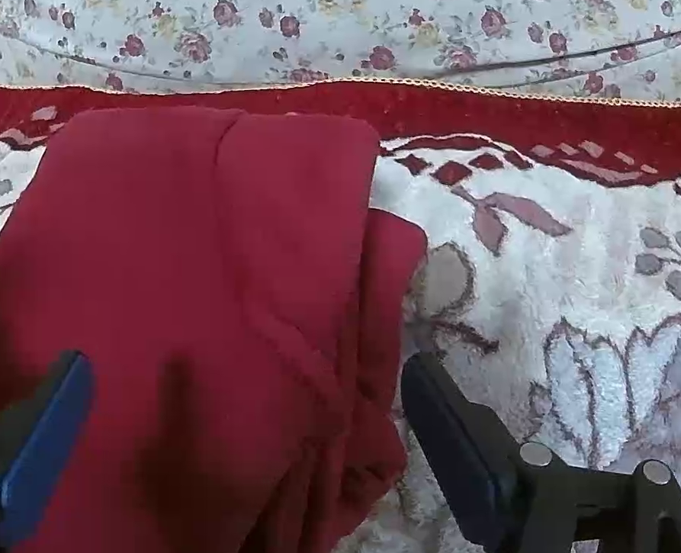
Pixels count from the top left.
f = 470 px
Input: By how much does the camera's distance to the point at (220, 134) exceed its distance to the point at (122, 326)? Tell me briefly.
Output: by 5.6 centimeters
Input: Of the point at (528, 482) and the point at (403, 535), is the latter farther from the camera? Write 1 for yes and 0 for no.
Output: 1
Input: camera to the point at (299, 168) distance pls
Tell me briefly.
Output: About 19.6 centimeters.
